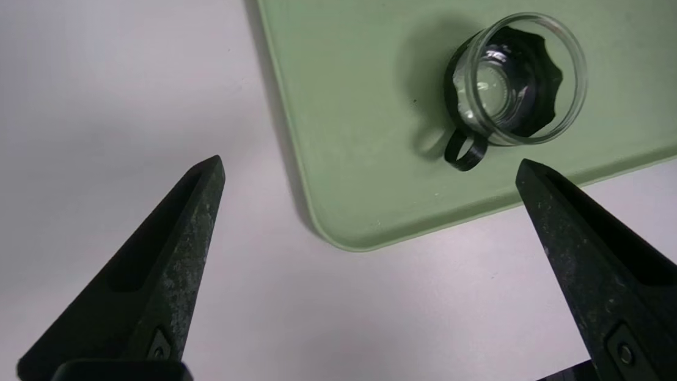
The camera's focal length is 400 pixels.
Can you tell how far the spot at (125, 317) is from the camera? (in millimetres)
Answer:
Somewhere near 67 mm.
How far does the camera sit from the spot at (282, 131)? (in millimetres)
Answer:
Around 251 mm.
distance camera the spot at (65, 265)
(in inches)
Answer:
Estimated at 9.1 in.
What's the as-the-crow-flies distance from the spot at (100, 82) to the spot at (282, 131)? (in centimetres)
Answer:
roughly 10.9 cm
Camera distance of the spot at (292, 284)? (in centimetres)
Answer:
I'd estimate 25.8 cm.
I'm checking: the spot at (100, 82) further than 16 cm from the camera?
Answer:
Yes
